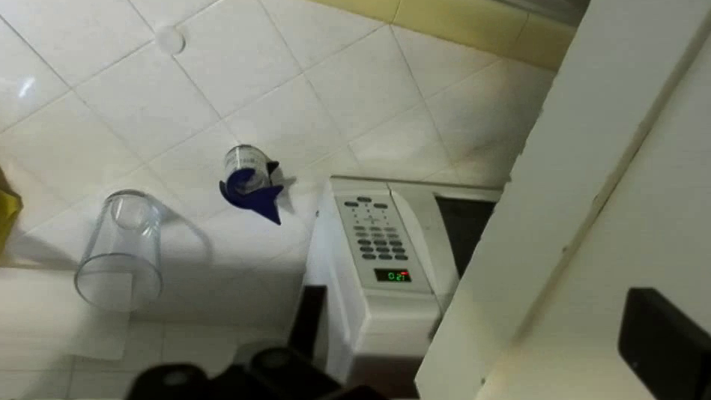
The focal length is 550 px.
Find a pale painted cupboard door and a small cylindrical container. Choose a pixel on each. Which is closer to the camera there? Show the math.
Pale painted cupboard door: pixel (544, 225), depth ≈ 30.9 cm
Small cylindrical container: pixel (249, 160), depth ≈ 63.6 cm
Depths: 30.9 < 63.6
Answer: pale painted cupboard door
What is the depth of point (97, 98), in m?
0.581
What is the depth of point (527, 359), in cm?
32.9
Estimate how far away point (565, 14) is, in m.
0.659
